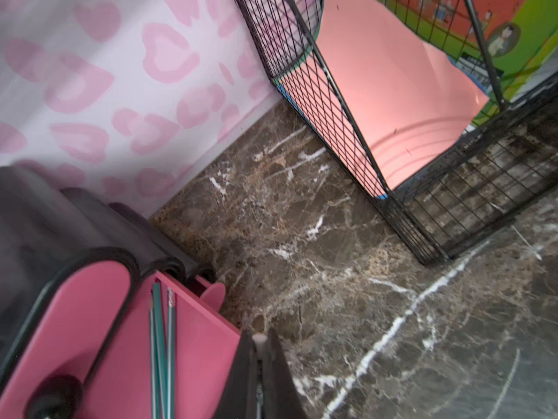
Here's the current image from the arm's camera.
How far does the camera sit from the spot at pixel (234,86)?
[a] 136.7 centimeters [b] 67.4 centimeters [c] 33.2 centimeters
c
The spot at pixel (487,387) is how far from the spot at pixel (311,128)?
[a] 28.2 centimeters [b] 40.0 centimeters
a
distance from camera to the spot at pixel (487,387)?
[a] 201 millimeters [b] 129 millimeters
a
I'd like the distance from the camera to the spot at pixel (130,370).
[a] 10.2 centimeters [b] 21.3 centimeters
b
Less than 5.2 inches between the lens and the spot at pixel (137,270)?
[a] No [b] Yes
a
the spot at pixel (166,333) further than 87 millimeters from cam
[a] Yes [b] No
a
